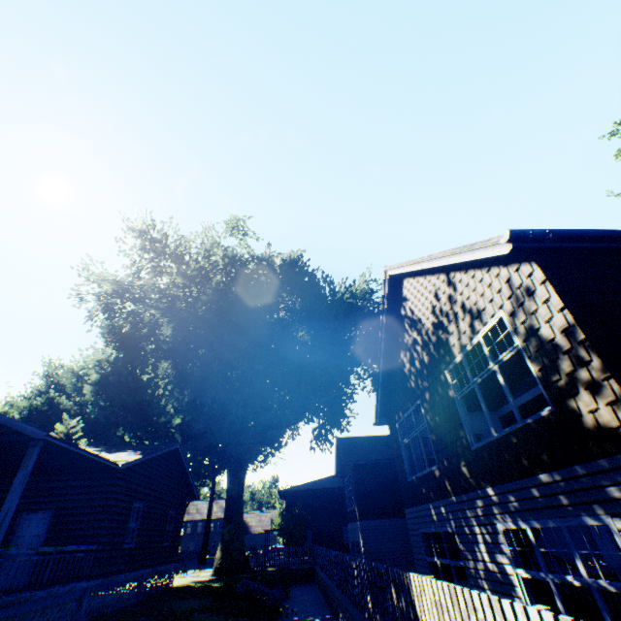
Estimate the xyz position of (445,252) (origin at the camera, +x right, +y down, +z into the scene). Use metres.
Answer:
(3.28, -1.40, 7.52)

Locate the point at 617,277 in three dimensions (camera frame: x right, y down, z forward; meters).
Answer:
(5.30, -0.58, 5.36)

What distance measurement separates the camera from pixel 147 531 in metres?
15.0

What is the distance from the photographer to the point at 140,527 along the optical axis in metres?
14.3

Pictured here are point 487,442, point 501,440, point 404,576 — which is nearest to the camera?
point 404,576

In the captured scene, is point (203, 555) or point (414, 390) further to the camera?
point (203, 555)

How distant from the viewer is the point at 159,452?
1533 centimetres

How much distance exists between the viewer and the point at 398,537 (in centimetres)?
1941

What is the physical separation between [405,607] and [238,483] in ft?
81.3

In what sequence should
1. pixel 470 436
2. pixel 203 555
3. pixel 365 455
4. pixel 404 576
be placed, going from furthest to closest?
pixel 203 555 > pixel 365 455 > pixel 470 436 > pixel 404 576

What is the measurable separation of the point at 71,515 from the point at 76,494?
0.71m

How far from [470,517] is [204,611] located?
955cm

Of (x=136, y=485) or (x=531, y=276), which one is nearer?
(x=531, y=276)

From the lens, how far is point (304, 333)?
32.6m

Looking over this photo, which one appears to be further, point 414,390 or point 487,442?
point 414,390

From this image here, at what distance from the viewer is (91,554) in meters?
11.1

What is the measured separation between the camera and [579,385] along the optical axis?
4.66 m

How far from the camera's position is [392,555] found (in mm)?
18844

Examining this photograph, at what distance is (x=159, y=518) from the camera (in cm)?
1644

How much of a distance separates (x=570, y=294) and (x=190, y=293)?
1054 inches

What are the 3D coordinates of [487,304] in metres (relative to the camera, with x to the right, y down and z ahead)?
(3.86, -0.14, 6.77)

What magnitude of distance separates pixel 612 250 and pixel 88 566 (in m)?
17.5

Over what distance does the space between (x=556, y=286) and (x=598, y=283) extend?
78 centimetres
